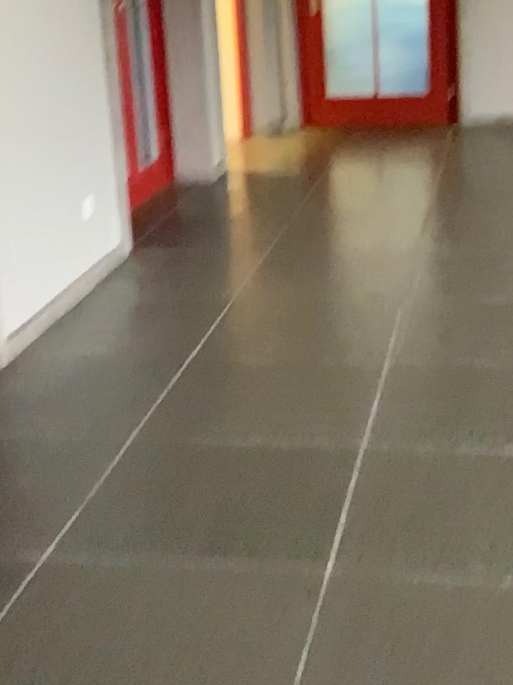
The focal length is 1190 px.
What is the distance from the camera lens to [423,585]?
8.90ft

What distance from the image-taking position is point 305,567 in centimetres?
280

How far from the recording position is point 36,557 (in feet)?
9.62

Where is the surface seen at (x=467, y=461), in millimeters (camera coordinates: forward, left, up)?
(3304, -579, -323)

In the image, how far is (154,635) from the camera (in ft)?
8.49

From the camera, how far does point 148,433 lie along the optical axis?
3598 mm

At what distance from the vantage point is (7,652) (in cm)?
256

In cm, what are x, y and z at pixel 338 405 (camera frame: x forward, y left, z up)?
(372, -26, -19)

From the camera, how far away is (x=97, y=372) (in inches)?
163

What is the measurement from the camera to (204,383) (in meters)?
3.96

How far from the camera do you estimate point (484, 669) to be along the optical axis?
2415 mm
